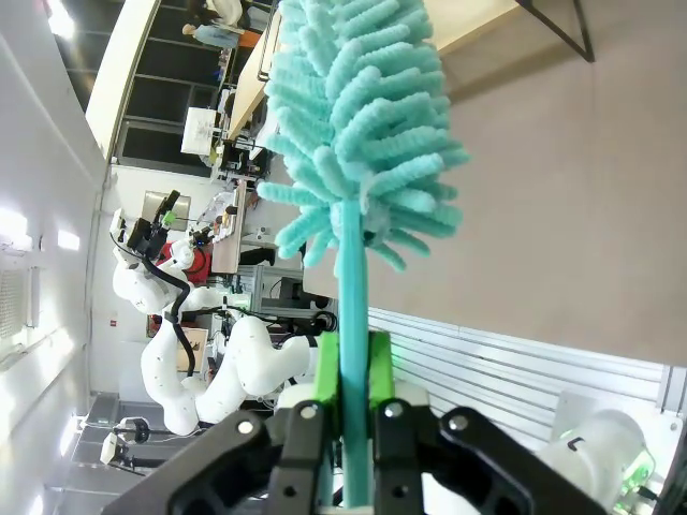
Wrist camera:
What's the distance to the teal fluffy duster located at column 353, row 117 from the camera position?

It's 5.4 in away.

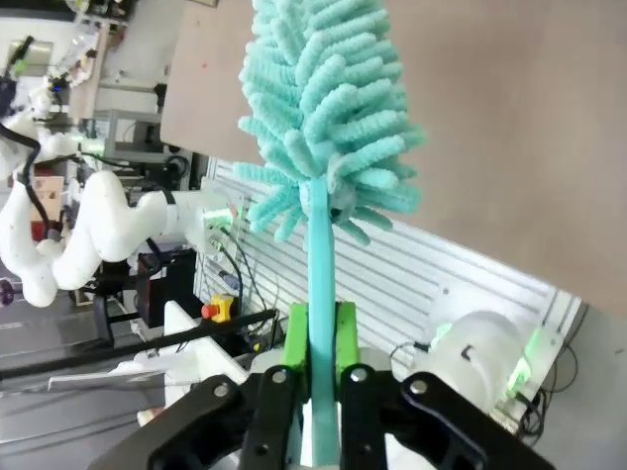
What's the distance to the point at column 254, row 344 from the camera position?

It's 36.5 in away.

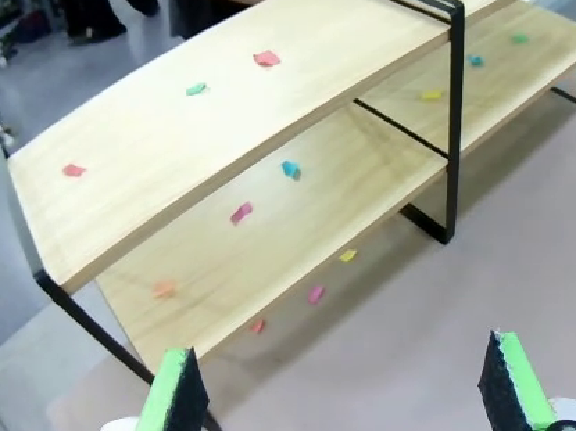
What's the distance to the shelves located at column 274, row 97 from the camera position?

It's 15.7 in away.

